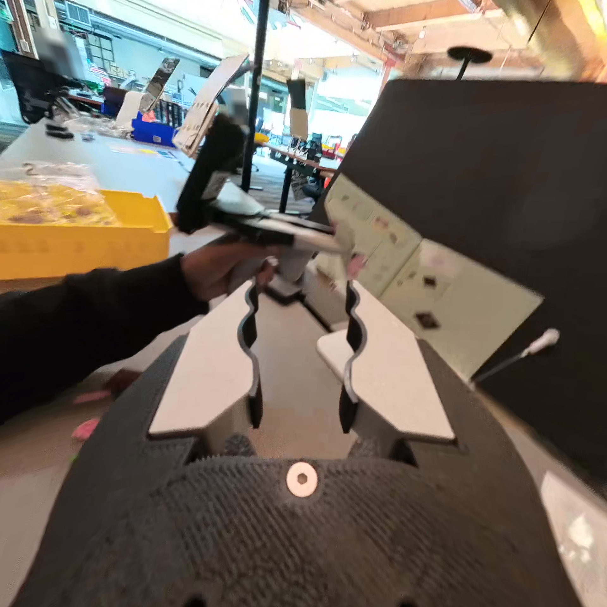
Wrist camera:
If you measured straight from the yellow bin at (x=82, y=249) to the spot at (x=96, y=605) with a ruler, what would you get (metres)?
0.557 metres.
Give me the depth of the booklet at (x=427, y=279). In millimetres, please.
297 millimetres.
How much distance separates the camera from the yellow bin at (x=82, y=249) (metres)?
0.443 metres.
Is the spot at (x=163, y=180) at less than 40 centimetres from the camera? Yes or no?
No.
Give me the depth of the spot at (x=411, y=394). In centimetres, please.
7.1 centimetres.
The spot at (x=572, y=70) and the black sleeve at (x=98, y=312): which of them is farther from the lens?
The spot at (x=572, y=70).
